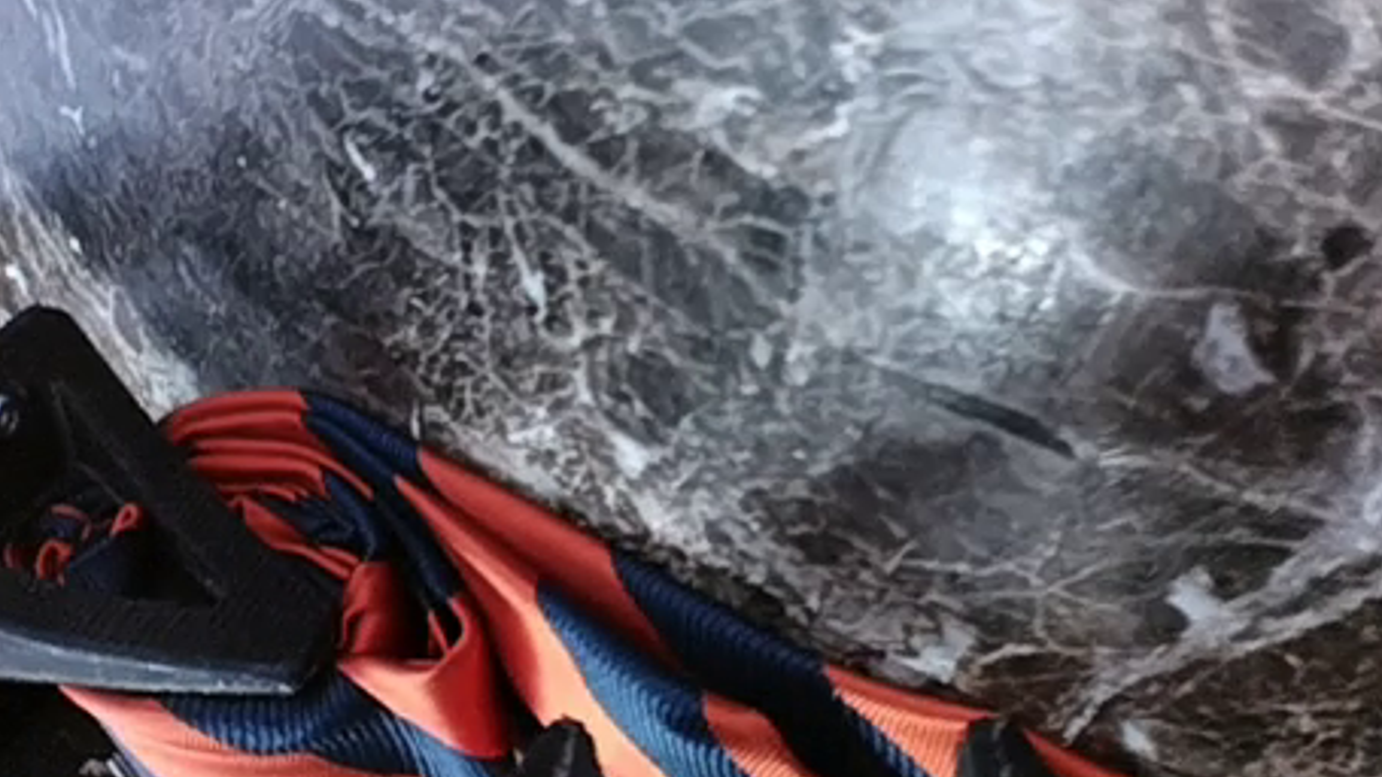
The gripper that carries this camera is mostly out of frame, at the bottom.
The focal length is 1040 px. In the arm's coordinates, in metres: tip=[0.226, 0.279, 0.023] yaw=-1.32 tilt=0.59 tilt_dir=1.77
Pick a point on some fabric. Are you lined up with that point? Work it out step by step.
Fabric: pixel (788, 772)
Where the gripper would land: (832, 707)
Offset right in the picture ≈ -0.002 m
Offset up in the picture ≈ -0.007 m
Picture right, in the arm's axes = (cos(yaw), sin(yaw)) = (cos(-1.32), sin(-1.32)) = (0.248, -0.969)
Picture up, in the arm's axes = (-sin(yaw), cos(yaw)) = (0.969, 0.248)
Move = offset right × picture right + offset up × picture up = -0.002 × (0.248, -0.969) + (-0.007) × (0.969, 0.248) = (-0.007, 0.000) m
Goal = tip + move = (0.226, 0.279) + (-0.007, 0.000) = (0.219, 0.279) m
Length of the move = √((-0.007)² + 0.000²) = 0.007 m
Lined up (within 0.02 m)? 0.007 < 0.02, so yes
